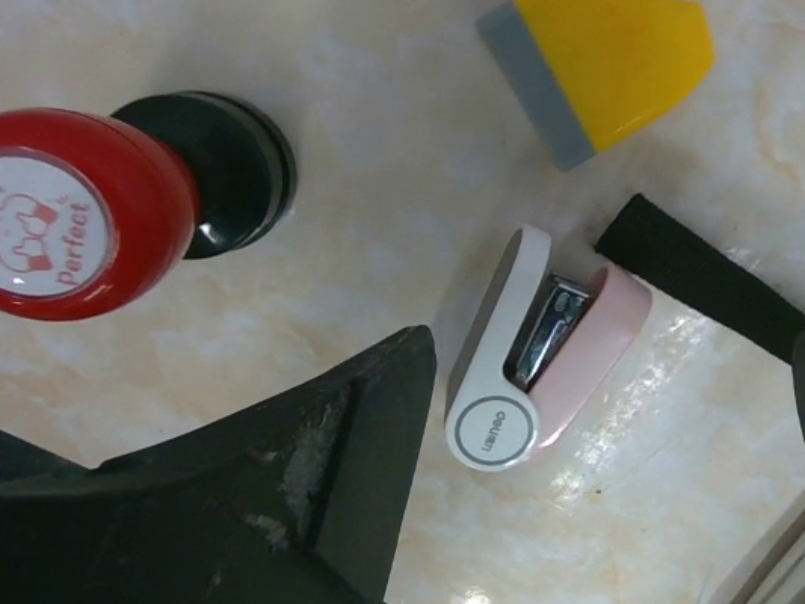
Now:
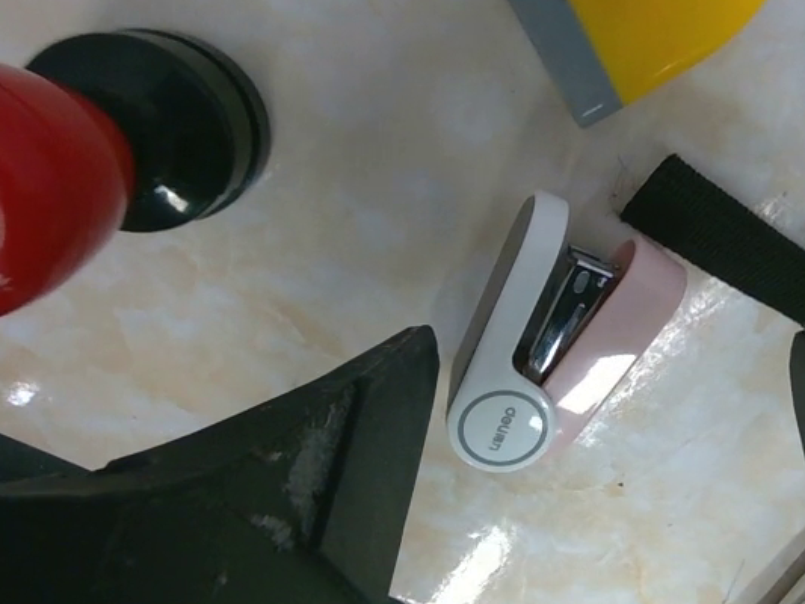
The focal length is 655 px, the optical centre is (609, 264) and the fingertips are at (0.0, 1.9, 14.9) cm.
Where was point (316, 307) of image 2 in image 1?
[328, 328]
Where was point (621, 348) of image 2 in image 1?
[596, 360]
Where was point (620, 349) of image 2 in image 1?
[596, 361]
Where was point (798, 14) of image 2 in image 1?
[739, 79]
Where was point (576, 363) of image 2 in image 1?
[557, 373]
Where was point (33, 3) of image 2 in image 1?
[105, 70]
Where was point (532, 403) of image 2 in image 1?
[520, 408]
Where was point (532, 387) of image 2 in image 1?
[519, 393]
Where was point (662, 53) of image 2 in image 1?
[628, 110]
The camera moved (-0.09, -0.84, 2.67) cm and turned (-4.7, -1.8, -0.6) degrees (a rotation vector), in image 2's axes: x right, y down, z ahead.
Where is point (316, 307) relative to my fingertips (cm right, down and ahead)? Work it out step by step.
Match in image 1: (328, 328)
Lens distortion: small
Corrected for the turn = (328, 328) rotated by (4.7, 1.8, 0.6) degrees = (353, 271)
Shift in x = 353 - 316 = 37 px
Pixels from centre = 353 - 609 = -256 px
Depth = (focal length * move right - pixels from centre * move ahead) / shift = (655 * (-0.09) - (-256) * 2.67) / 37 = (-58.95 - (-683.52)) / 37 = 624.57 / 37 = 16.9 cm
Right of the camera = (x - centre x) * depth / focal length = (316 - 609) * 16.9 / 655 = -7.6 cm
Down from the camera = (y - centre y) * depth / focal length = (307 - 264) * 16.9 / 655 = 1.1 cm
Offset = (right, down, depth) - fingertips = (-7.6, 1.1, 16.9) - (0.0, 1.9, 14.9) = (-7.6, -0.8, 2.0) cm
Between the fingers? no
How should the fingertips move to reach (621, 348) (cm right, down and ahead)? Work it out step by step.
Match in image 1: (596, 360)
Lens distortion: small
Corrected for the turn = (596, 360) rotated by (4.7, 1.8, 0.6) degrees = (616, 306)
Shift in y = 306 - 348 = -42 px
Pixels from centre = 306 - 264 = 42 px
Depth = (focal length * move down - pixels from centre * move ahead) / shift = (655 * (-0.84) - 42 * 2.67) / (-42) = (-550.2 - 112.14) / (-42) = -662.34 / (-42) = 15.8 cm
Right of the camera = (x - centre x) * depth / focal length = (621 - 609) * 15.8 / 655 = 0.3 cm
Down from the camera = (y - centre y) * depth / focal length = (348 - 264) * 15.8 / 655 = 2.0 cm
Offset = (right, down, depth) - fingertips = (0.3, 2.0, 15.8) - (0.0, 1.9, 14.9) = (0.3, 0.1, 0.9) cm
Between the fingers? yes
